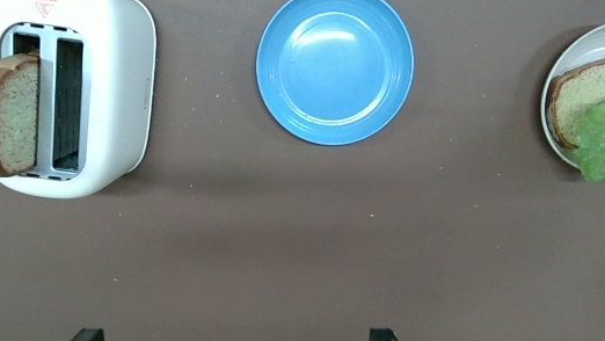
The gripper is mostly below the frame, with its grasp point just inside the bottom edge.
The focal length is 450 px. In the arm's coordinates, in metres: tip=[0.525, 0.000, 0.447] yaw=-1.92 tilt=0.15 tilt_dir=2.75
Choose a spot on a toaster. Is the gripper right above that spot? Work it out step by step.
Toaster: pixel (92, 30)
Going straight down, the gripper lands at: (261, 134)
Gap right in the image ≈ -0.153 m
Gap up in the image ≈ 0.129 m
Image right, in the arm's axes = (cos(yaw), sin(yaw)) = (cos(-1.92), sin(-1.92)) = (-0.342, -0.940)
Image up, in the arm's axes = (-sin(yaw), cos(yaw)) = (0.940, -0.342)
Move = gap right × image right + gap up × image up = -0.153 × (-0.342, -0.940) + 0.129 × (0.940, -0.342) = (0.174, 0.100) m
Target = tip + move = (0.525, 0.000) + (0.174, 0.100) = (0.699, 0.100) m
Distance to move = √(0.174² + 0.100²) = 0.201 m
Lined up (within 0.02 m)? 0.201 ≥ 0.02, so no
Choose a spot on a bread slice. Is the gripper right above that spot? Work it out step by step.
Bread slice: pixel (6, 87)
Going straight down, the gripper lands at: (261, 134)
Gap right in the image ≈ -0.210 m
Gap up in the image ≈ 0.081 m
Image right, in the arm's axes = (cos(yaw), sin(yaw)) = (cos(-1.92), sin(-1.92)) = (-0.342, -0.940)
Image up, in the arm's axes = (-sin(yaw), cos(yaw)) = (0.940, -0.342)
Move = gap right × image right + gap up × image up = -0.210 × (-0.342, -0.940) + 0.081 × (0.940, -0.342) = (0.148, 0.170) m
Target = tip + move = (0.525, 0.000) + (0.148, 0.170) = (0.673, 0.170) m
Distance to move = √(0.148² + 0.170²) = 0.225 m
Lined up (within 0.02 m)? 0.225 ≥ 0.02, so no
